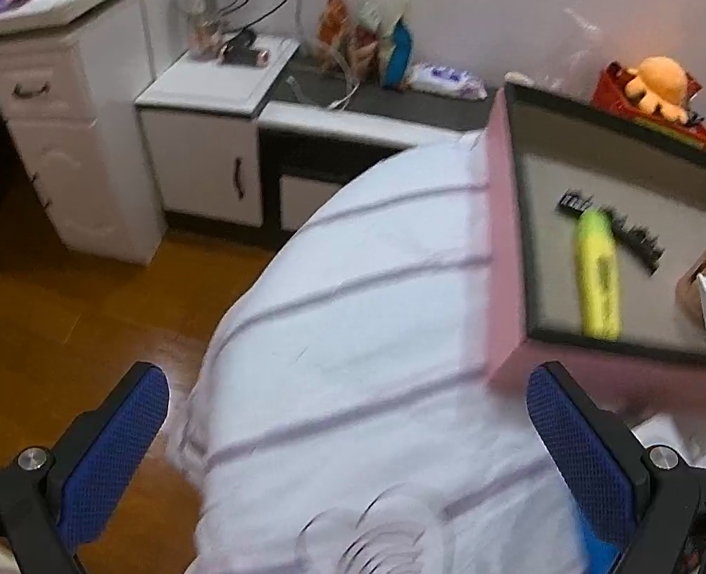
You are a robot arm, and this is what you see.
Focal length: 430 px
### Q: distance between the point at <58, 134> and the point at <307, 169>?
[1] 23.0 inches [2] 39.9 inches
[1]

### How far is the point at <246, 35> away from the point at <657, 360>?
[1] 45.2 inches [2] 22.6 inches
[1]

### Tell me the distance between the camera and the point at <246, 35>.
[1] 4.7 inches [2] 9.5 inches [3] 38.5 inches [4] 19.2 inches
[3]

### checking depth order, the point at <65, 3> or the point at <657, 360> nearer the camera?
[1] the point at <657, 360> [2] the point at <65, 3>
[1]

### What is the distance between the camera and the point at <58, 134>?
[1] 16.6 inches [2] 51.8 inches [3] 29.3 inches
[3]

### Along the viewing direction, how far away is the point at <531, 460>?
[1] 11.4 inches [2] 17.1 inches [3] 7.6 inches
[3]

### What's the 3D distance the point at <599, 268> to the point at <531, 460>?
[1] 5.2 inches [2] 8.3 inches [3] 13.0 inches [4] 20.6 inches
[1]

### Which is more close to camera, the point at <599, 268> or the point at <307, 169>?
[1] the point at <599, 268> [2] the point at <307, 169>
[1]

